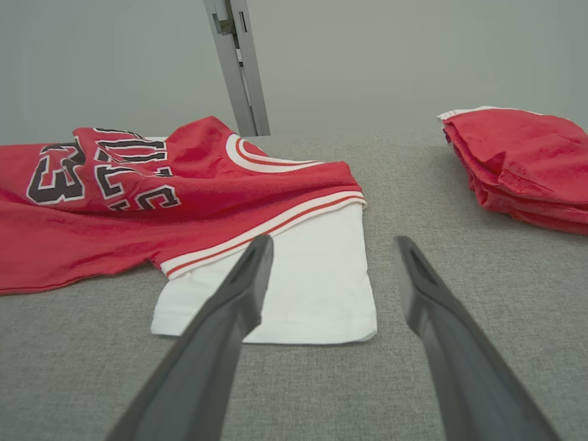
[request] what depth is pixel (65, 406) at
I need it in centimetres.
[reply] Approximately 17.0 centimetres.
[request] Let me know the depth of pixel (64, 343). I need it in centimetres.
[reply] Approximately 19.8 centimetres.
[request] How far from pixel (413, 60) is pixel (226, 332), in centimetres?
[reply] Approximately 71.6 centimetres.
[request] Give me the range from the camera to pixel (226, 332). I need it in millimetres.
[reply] Approximately 72 millimetres.
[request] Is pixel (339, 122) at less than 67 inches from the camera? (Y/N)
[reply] Y.
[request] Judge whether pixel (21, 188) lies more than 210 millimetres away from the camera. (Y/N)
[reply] Y.
